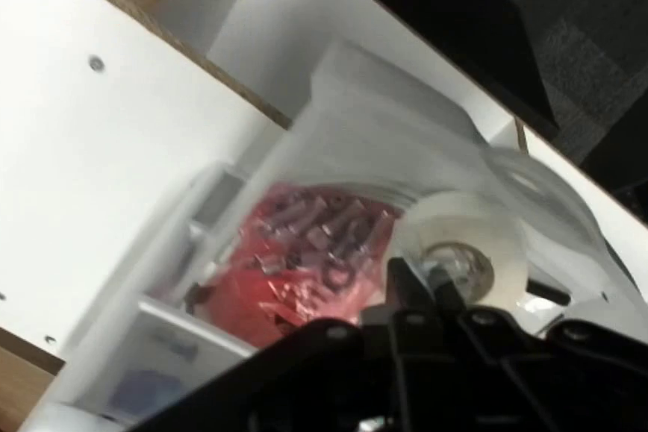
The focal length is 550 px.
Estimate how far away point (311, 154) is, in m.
0.199
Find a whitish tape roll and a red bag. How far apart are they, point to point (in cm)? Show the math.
Whitish tape roll: pixel (499, 231), depth ≈ 19.5 cm
Red bag: pixel (289, 275), depth ≈ 22.8 cm
Difference in the image plane ≈ 7.8 cm
Depth difference = 22.8 - 19.5 = 3.3 cm
Straight-line distance = sqrt(difference in the image plane^2 + depth difference^2) = sqrt(7.8^2 + 3.3^2) = 8.5 cm
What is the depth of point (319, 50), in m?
0.551
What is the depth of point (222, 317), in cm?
24.7
